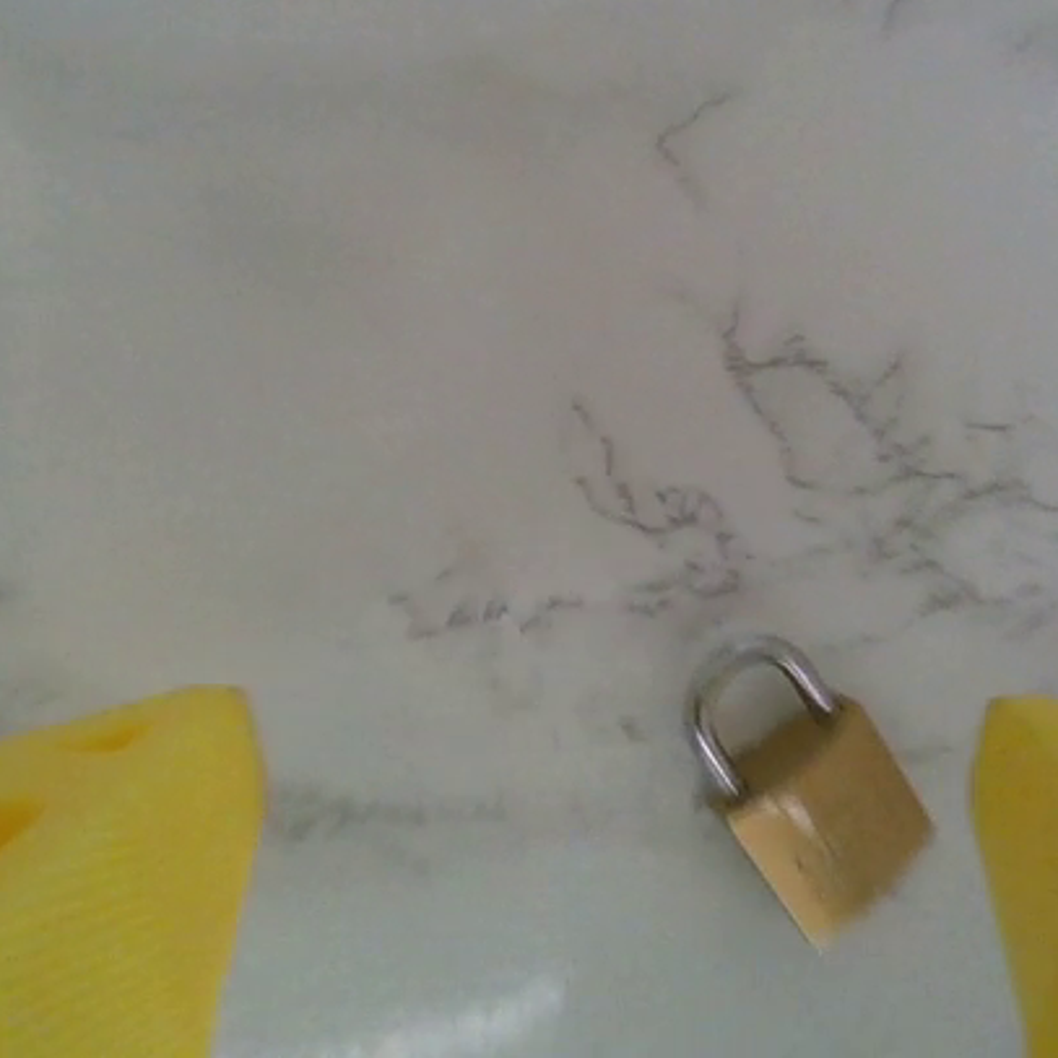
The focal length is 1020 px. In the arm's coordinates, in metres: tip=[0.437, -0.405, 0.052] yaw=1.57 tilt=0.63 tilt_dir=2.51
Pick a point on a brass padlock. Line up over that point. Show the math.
Brass padlock: pixel (814, 794)
Spot straight below the gripper: (501, 657)
Offset right in the picture: about 0.040 m
Offset up in the picture: about -0.019 m
Picture right, in the arm's axes = (cos(yaw), sin(yaw)) = (cos(1.57), sin(1.57)) = (0.001, 1.000)
Picture up, in the arm's axes = (-sin(yaw), cos(yaw)) = (-1.000, 0.001)
Move = offset right * picture right + offset up * picture up = 0.040 * (0.001, 1.000) + (-0.019) * (-1.000, 0.001) = (0.019, 0.040) m
New position = tip + move = (0.437, -0.405) + (0.019, 0.040) = (0.456, -0.365) m
Length of the move = sqrt(0.019^2 + 0.040^2) = 0.044 m
Already lined up (within 0.02 m)? 0.044 >= 0.02, so no
